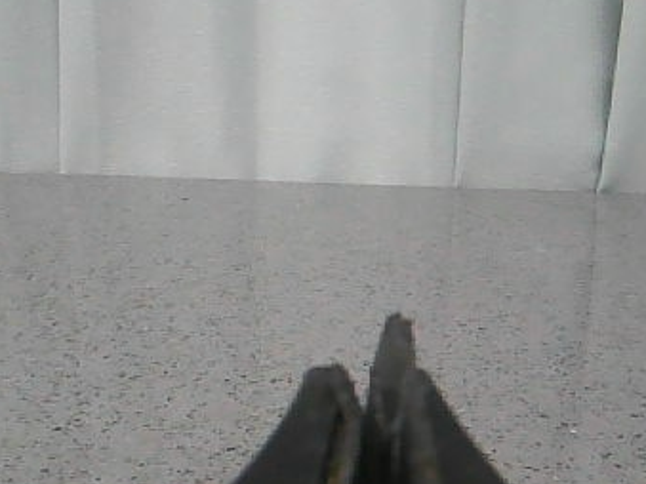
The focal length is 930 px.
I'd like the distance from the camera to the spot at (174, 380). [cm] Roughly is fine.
Approximately 41 cm
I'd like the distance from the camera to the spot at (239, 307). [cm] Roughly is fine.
Approximately 49 cm
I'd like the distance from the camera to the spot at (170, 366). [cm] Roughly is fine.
Approximately 42 cm
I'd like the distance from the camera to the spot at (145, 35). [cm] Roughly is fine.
Approximately 73 cm
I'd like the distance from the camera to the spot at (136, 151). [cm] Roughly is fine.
Approximately 76 cm
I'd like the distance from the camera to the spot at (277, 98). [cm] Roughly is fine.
Approximately 74 cm
